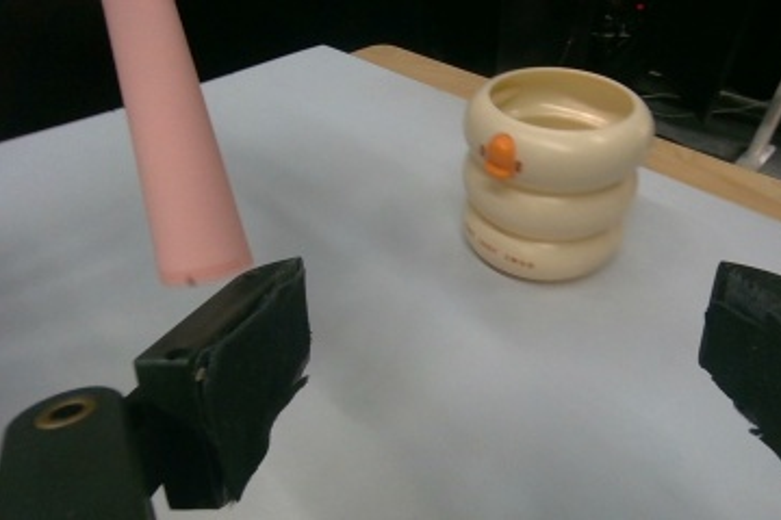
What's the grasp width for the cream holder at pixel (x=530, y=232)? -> 3.6 inches
